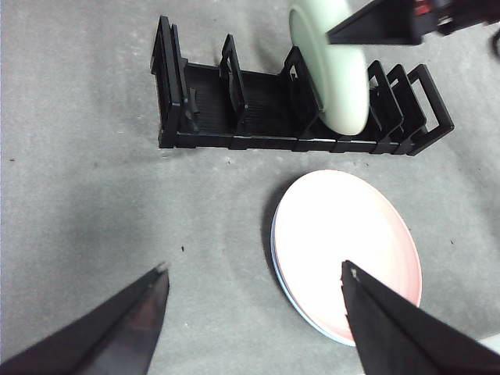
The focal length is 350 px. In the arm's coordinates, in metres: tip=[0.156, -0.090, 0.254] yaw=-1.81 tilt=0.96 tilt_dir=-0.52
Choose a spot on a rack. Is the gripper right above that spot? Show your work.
Rack: at (223, 105)
Spot straight below the gripper: (158, 353)
Gap right in the image ≈ 0.038 m
Gap up in the image ≈ 0.287 m
Image right, in the arm's axes = (cos(yaw), sin(yaw)) = (cos(-1.81), sin(-1.81)) = (-0.237, -0.972)
Image up, in the arm's axes = (-sin(yaw), cos(yaw)) = (0.972, -0.237)
Move = gap right · image right + gap up · image up = 0.038 · (-0.237, -0.972) + 0.287 · (0.972, -0.237) = (0.270, -0.105) m
Target = tip + move = (0.156, -0.090) + (0.270, -0.105) = (0.426, -0.195) m
Length of the move = √(0.270² + (-0.105)²) = 0.290 m
Lined up (within 0.02 m)? 0.290 ≥ 0.02, so no
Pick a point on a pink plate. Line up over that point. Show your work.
Pink plate: at (333, 219)
Spot straight below the gripper: (158, 353)
Gap right in the image ≈ 0.194 m
Gap up in the image ≈ 0.162 m
Image right, in the arm's axes = (cos(yaw), sin(yaw)) = (cos(-1.81), sin(-1.81)) = (-0.237, -0.972)
Image up, in the arm's axes = (-sin(yaw), cos(yaw)) = (0.972, -0.237)
Move = gap right · image right + gap up · image up = 0.194 · (-0.237, -0.972) + 0.162 · (0.972, -0.237) = (0.111, -0.227) m
Target = tip + move = (0.156, -0.090) + (0.111, -0.227) = (0.267, -0.317) m
Length of the move = √(0.111² + (-0.227)²) = 0.253 m
Lined up to begin with (within 0.02 m)? 0.253 ≥ 0.02, so no
